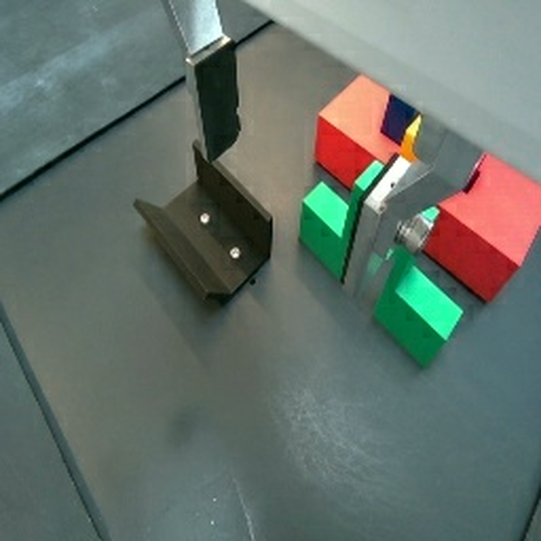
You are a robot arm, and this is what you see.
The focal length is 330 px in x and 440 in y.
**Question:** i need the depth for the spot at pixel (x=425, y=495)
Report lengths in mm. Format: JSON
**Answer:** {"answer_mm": 259}

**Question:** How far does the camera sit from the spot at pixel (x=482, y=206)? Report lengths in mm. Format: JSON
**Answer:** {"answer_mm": 318}

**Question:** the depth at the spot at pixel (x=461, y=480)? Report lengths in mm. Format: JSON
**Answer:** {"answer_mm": 264}

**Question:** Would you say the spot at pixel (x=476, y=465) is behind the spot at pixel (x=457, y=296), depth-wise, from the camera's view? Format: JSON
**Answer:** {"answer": false}

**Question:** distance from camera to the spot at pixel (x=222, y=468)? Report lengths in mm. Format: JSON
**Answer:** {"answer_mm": 267}

